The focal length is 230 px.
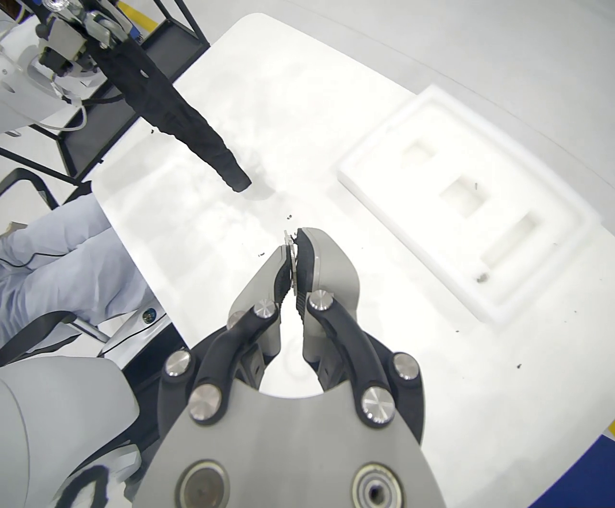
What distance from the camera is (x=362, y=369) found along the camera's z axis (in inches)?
2.60

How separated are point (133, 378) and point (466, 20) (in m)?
2.201

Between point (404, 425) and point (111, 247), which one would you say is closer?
point (404, 425)

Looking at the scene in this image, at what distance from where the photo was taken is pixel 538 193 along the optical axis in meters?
0.292

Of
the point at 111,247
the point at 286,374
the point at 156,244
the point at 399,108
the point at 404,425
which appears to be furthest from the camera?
the point at 111,247

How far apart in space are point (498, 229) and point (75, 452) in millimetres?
677

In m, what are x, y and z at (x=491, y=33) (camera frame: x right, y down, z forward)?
(1.006, -1.099, 1.017)

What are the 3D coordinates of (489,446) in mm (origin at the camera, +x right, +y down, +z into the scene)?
(261, 271, 273)

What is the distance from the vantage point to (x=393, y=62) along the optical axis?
1.128 metres

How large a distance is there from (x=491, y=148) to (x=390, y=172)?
15.1 centimetres

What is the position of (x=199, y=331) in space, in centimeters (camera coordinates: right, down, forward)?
(-17.7, 15.3, 40.8)

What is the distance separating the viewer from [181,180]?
1.589 feet

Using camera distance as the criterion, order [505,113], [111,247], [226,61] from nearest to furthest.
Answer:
[226,61] → [111,247] → [505,113]

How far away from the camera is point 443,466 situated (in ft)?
0.929

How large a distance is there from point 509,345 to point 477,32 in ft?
5.222

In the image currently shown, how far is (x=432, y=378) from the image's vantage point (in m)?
0.309

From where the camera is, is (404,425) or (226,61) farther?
(226,61)

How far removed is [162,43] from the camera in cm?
96.4

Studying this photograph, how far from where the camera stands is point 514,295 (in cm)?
27.9

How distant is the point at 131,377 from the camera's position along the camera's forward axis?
27.70 inches

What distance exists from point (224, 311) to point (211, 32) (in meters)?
2.116

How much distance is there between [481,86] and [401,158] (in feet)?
3.750
